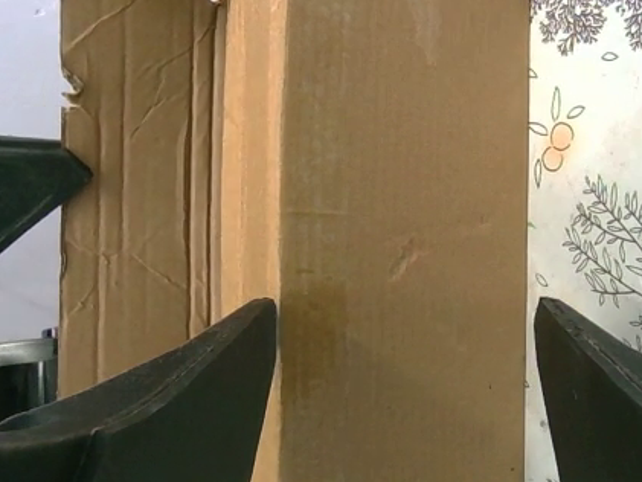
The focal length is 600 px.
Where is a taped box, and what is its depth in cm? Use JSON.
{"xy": [305, 141], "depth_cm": 15.5}
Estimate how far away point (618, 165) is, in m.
0.176
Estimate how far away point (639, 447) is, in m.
0.083
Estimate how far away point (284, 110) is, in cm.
15.1
